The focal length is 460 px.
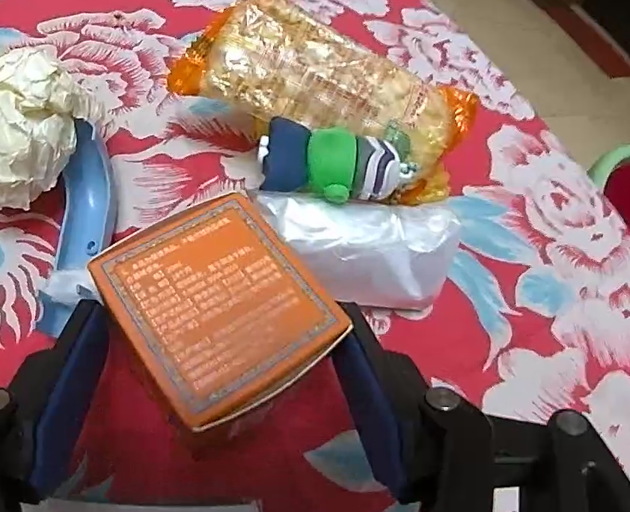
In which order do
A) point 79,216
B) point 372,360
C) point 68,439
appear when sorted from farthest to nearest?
point 79,216 > point 372,360 > point 68,439

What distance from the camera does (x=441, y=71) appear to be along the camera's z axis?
0.252 meters

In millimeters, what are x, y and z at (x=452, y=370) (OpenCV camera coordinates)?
(50, 41, 157)

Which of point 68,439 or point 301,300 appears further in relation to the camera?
point 301,300

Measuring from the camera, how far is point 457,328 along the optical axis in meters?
0.166

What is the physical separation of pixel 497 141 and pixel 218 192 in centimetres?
15.3

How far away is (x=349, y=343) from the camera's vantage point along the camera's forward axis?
108 mm

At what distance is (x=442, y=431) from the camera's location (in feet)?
0.257

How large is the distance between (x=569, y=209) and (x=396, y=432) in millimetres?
190

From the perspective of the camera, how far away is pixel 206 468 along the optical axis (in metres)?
0.122

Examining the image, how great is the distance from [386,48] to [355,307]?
0.625 ft

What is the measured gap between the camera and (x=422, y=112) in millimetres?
151

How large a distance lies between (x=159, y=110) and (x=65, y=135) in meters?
0.063

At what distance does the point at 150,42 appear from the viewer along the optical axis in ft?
0.675

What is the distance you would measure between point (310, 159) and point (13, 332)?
0.359ft

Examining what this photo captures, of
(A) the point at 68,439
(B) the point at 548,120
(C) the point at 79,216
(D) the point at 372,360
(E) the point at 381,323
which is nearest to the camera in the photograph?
(A) the point at 68,439

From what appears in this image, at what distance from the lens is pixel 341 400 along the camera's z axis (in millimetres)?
143

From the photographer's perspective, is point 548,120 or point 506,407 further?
point 548,120

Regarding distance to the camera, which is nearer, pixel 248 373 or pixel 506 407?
pixel 248 373

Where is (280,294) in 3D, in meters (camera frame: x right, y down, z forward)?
(-0.008, 0.009, 0.106)

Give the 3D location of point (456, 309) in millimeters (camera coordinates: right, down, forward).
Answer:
(55, 21, 170)

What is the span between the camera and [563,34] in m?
1.737

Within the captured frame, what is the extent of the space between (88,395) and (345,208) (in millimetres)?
89
